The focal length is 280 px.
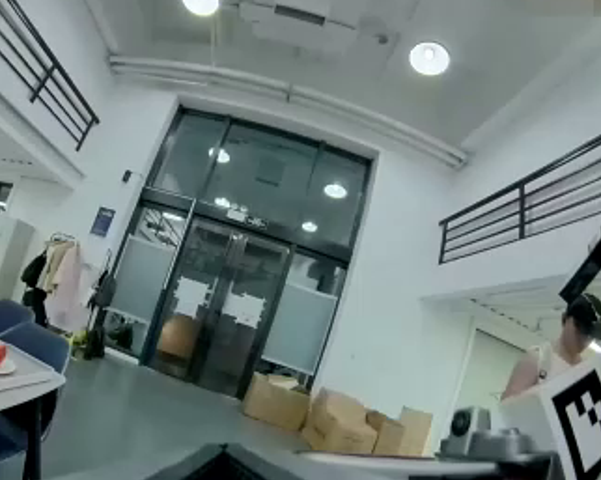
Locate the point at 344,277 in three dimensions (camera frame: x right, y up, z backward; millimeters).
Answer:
(708, -580, -4620)

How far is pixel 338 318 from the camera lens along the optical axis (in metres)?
4.134

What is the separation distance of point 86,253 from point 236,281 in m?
2.299

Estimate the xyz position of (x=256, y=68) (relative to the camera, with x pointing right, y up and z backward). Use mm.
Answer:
(-568, 2784, -4422)

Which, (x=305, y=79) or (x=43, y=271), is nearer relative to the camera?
(x=43, y=271)

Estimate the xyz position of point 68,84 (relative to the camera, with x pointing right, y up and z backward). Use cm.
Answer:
(-315.3, 254.0, -319.5)

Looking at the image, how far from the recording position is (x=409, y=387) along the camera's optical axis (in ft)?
13.038

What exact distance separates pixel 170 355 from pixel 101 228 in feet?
7.412

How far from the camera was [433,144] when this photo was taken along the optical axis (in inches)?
189.64

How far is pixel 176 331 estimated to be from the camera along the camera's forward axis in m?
3.733

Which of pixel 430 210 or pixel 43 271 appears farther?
pixel 430 210

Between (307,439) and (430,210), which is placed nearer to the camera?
(307,439)

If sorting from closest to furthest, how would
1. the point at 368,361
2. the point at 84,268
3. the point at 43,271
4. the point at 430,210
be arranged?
the point at 43,271 → the point at 84,268 → the point at 368,361 → the point at 430,210

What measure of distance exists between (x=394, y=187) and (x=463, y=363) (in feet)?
9.977

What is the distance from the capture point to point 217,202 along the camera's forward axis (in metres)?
4.499

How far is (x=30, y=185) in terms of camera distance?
3.612 meters

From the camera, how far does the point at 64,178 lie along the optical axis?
347.8 cm

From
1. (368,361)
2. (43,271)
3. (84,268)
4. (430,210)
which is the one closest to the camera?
(43,271)

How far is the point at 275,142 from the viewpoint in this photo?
5082 mm

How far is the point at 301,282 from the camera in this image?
4.430 m

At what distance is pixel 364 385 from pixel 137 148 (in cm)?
515.1

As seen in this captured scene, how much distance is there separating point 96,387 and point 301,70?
5.287m

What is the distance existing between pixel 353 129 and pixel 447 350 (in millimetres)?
3873
